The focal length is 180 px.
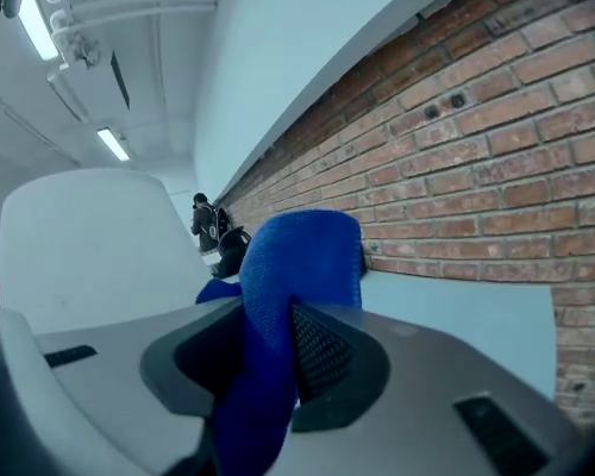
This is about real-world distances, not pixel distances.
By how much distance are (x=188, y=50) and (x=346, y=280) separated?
8.714 ft

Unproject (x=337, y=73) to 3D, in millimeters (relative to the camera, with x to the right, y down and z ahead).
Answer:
(146, -498, 423)

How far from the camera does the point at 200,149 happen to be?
7.574ft

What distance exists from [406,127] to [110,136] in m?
3.63

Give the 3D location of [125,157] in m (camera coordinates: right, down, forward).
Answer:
(-3.432, -1.531, 2.386)

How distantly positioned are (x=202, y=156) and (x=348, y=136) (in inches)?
97.65

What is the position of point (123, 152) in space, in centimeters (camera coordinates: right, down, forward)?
(-326.2, -152.5, 218.6)

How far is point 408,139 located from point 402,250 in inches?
13.28

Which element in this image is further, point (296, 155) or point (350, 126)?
point (296, 155)

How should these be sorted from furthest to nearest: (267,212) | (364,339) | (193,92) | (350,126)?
(193,92) → (267,212) → (350,126) → (364,339)

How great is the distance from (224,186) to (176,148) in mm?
3061

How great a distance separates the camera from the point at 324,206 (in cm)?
80.7

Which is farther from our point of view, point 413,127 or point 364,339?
point 413,127

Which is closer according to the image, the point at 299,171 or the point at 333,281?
the point at 333,281

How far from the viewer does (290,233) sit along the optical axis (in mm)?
114

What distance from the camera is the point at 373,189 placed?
0.58 metres

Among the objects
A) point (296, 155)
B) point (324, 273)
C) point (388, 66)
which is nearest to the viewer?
point (324, 273)

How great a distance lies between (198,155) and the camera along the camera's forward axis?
264.1cm

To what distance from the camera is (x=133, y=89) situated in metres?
1.35

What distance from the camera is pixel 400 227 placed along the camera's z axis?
553 mm

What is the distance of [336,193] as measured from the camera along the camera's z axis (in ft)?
2.38

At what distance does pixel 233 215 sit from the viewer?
219.4 cm

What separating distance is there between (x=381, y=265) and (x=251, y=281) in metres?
0.65
